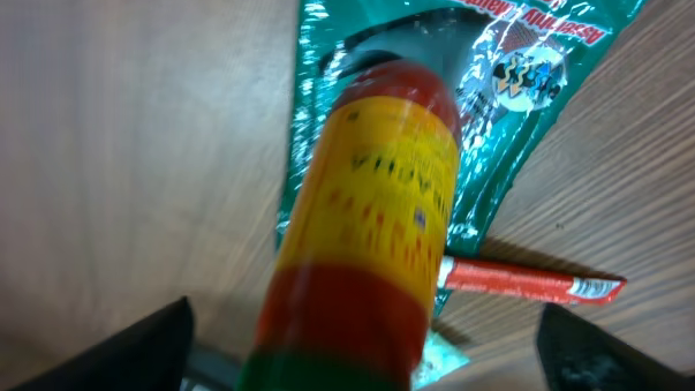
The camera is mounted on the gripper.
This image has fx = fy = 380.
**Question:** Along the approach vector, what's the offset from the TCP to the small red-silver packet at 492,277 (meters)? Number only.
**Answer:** 0.128

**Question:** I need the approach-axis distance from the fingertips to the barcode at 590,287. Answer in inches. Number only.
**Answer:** 5.0

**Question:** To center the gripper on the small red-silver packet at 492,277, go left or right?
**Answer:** right

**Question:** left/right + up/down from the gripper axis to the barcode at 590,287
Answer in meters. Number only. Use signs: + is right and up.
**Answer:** (+0.151, -0.096)

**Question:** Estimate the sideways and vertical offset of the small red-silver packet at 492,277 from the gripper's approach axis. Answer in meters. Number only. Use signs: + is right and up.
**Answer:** (+0.084, -0.088)

